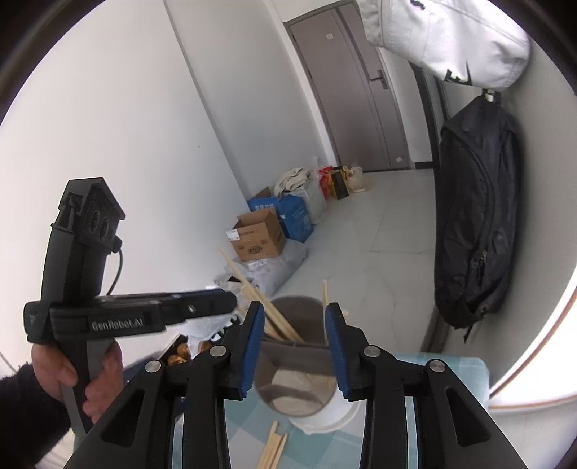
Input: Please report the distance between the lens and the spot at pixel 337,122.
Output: 2.12m
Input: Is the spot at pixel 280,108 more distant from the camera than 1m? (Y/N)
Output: Y
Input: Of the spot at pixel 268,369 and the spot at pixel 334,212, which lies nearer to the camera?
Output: the spot at pixel 268,369
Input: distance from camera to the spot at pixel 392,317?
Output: 0.80m
